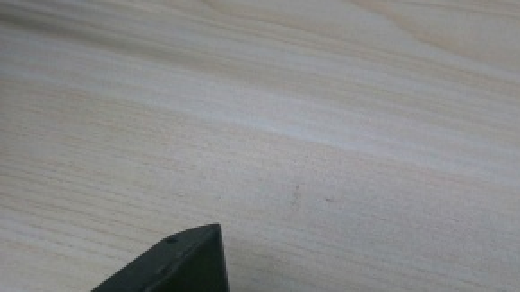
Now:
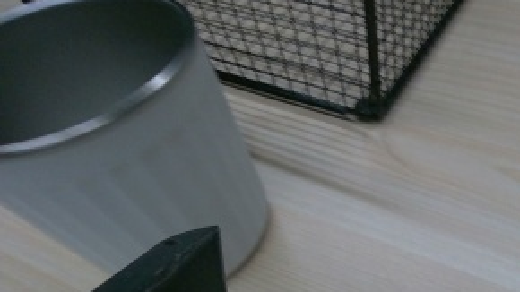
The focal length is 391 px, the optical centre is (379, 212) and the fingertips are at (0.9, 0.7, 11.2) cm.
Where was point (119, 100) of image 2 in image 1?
out of view
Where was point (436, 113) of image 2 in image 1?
out of view
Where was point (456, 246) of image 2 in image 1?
[278, 102]
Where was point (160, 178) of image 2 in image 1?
out of view
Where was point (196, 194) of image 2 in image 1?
out of view
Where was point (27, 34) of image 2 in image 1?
out of view
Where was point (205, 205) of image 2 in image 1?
out of view
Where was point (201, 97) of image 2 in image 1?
out of view
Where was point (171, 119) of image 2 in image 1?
out of view
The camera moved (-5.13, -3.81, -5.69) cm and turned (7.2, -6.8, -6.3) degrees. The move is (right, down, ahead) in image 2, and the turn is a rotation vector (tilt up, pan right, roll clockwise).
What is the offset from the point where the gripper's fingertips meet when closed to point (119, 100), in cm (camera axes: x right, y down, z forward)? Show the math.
Same point in image 1: out of view, so can't triangulate
Estimated depth ≈ 16.4 cm
Right of the camera = (x - centre x) × depth / focal length = (119 - 379) × 16.4 / 391 = -10.9 cm
Down from the camera = (y - centre y) × depth / focal length = (100 - 212) × 16.4 / 391 = -4.7 cm
From the fingertips = (right, down, depth) - fingertips = (-10.9, -4.7, 16.4) - (0.9, 0.7, 11.2) = (-11.8, -5.4, 5.2) cm
Is that point where the fingertips would close? no
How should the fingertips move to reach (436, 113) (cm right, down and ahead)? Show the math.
Same point in image 1: out of view, so can't triangulate
Estimated depth ≈ 24.1 cm
Right of the camera = (x - centre x) × depth / focal length = (436 - 379) × 24.1 / 391 = 3.5 cm
Down from the camera = (y - centre y) × depth / focal length = (113 - 212) × 24.1 / 391 = -6.1 cm
From the fingertips = (right, down, depth) - fingertips = (3.5, -6.1, 24.1) - (0.9, 0.7, 11.2) = (2.6, -6.8, 12.9) cm
Is that point where the fingertips would close? no
